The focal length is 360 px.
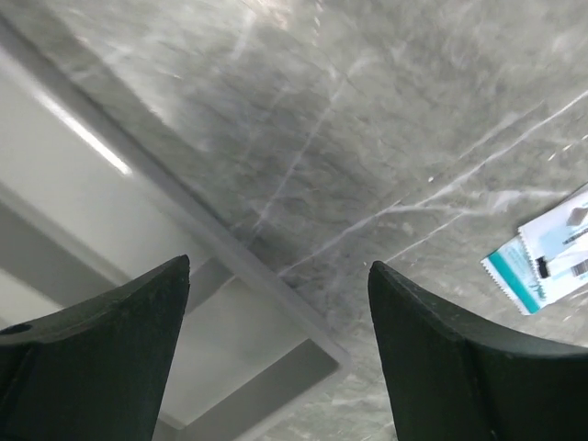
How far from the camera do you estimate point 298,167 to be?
0.574 ft

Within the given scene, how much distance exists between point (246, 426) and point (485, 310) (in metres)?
0.165

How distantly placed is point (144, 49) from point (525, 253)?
8.87 inches

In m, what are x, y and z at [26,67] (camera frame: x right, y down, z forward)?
(-0.108, -0.063, 0.143)

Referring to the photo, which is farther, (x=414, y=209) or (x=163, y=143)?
(x=414, y=209)

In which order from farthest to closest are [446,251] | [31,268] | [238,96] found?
[446,251] > [31,268] > [238,96]

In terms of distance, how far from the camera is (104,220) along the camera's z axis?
0.174 meters

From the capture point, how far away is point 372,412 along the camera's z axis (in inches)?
10.19

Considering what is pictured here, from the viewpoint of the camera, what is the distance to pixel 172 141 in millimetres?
163

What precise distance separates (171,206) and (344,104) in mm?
95

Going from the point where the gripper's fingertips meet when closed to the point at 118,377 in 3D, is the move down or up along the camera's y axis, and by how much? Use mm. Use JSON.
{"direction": "down", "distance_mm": 21}

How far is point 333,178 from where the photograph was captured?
179 millimetres

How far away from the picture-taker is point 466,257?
21.0cm

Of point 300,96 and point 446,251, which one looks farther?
point 446,251

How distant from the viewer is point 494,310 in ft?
0.756

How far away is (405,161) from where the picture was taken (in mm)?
180

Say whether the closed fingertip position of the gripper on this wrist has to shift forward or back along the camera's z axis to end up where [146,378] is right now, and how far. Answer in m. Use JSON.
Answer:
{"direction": "back", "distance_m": 0.044}

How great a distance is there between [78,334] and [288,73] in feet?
0.422

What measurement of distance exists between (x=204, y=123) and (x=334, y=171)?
66 millimetres

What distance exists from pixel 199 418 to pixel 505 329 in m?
0.223

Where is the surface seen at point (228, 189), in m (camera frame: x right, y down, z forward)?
(-0.031, -0.016, 0.175)

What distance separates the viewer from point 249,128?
0.164 m

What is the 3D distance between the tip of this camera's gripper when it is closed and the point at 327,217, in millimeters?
50

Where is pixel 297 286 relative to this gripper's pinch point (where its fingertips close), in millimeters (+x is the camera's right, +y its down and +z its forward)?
(8, 18, 55)

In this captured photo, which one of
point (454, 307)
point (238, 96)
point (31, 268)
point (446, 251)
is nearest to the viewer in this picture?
point (454, 307)

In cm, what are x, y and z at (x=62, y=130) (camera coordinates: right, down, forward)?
(-10.0, -4.0, 15.5)

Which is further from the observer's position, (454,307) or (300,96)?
(300,96)
